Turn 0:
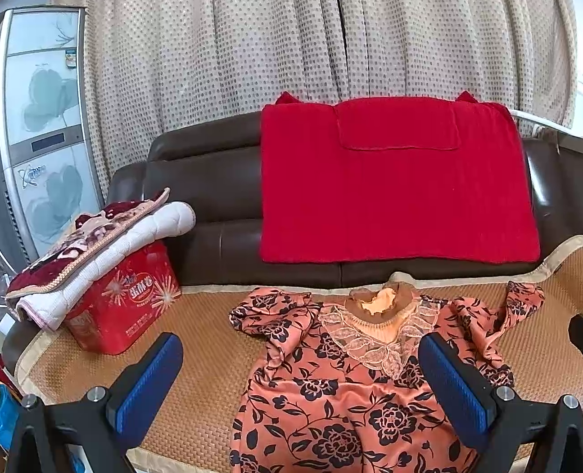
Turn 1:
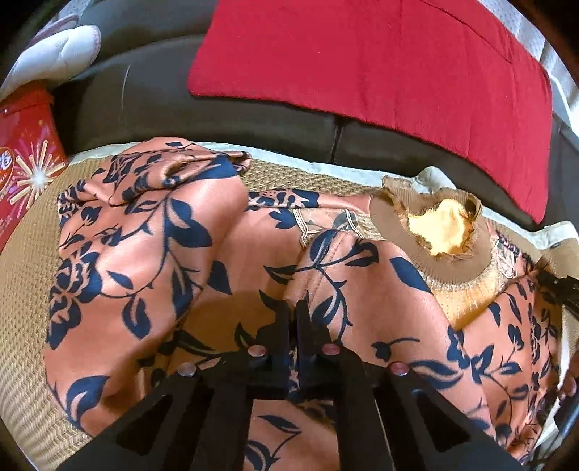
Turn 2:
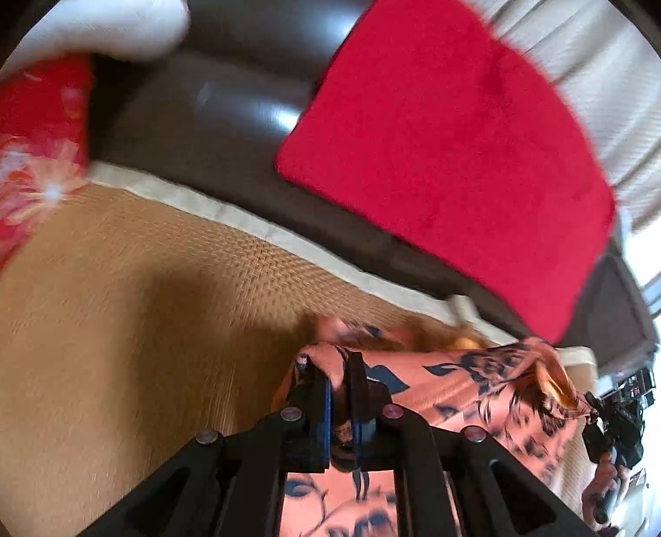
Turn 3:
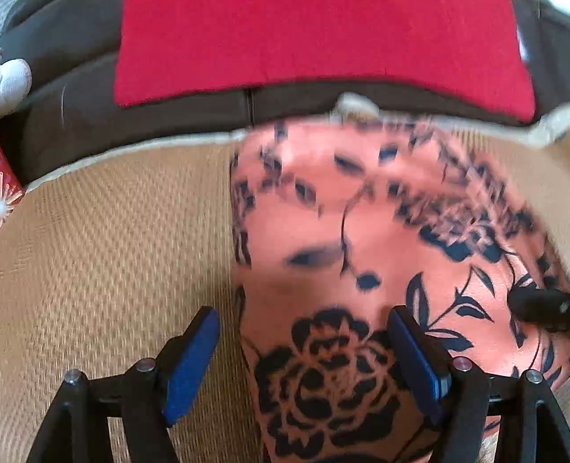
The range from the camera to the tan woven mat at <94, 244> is 0.24 m.
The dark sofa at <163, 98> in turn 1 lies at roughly 0.23 m from the camera.
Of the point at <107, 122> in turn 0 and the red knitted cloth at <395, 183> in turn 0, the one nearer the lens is the red knitted cloth at <395, 183> in turn 0.
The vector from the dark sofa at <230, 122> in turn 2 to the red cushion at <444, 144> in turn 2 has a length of 0.26 m.
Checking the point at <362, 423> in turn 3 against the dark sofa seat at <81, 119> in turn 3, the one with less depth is the point at <362, 423> in turn 3.
